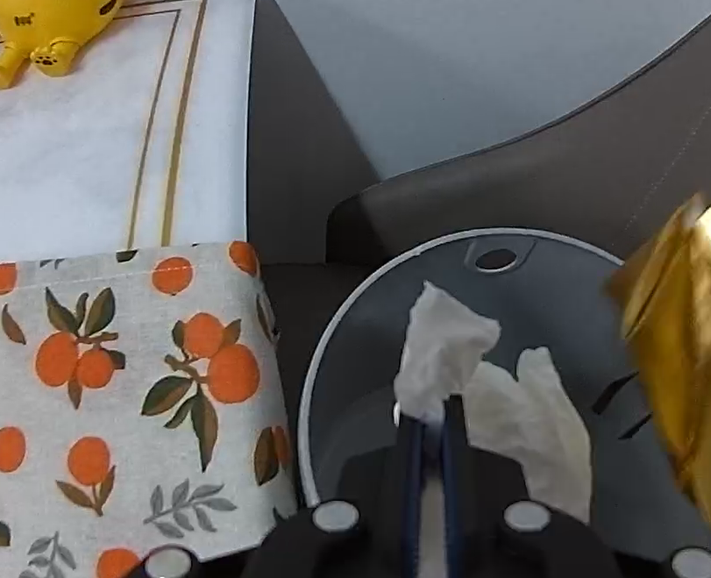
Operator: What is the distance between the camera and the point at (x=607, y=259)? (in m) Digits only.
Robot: 0.275
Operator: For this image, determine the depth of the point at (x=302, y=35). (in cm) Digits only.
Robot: 46.9
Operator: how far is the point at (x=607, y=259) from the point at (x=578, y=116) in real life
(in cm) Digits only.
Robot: 20.1
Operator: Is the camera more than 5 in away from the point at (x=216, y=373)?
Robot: Yes.
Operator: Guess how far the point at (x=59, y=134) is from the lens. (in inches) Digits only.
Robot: 11.6
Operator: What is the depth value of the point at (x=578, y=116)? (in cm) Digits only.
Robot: 41.7
